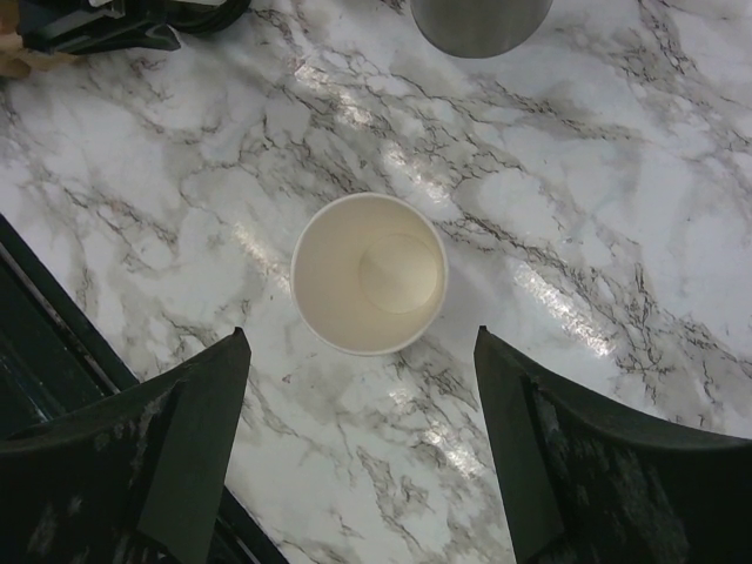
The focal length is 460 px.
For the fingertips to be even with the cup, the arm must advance 16.2 centimeters.
